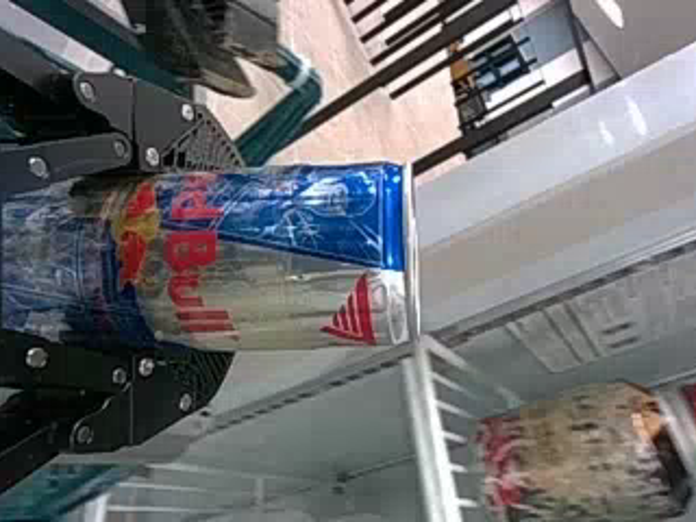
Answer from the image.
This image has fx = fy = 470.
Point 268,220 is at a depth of 4.7 in.
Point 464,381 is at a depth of 11.8 in.
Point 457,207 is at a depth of 9.0 in.
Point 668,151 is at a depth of 7.3 in.
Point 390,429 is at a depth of 17.5 in.
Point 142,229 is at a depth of 5.0 in.
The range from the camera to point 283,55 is 9.4 in.
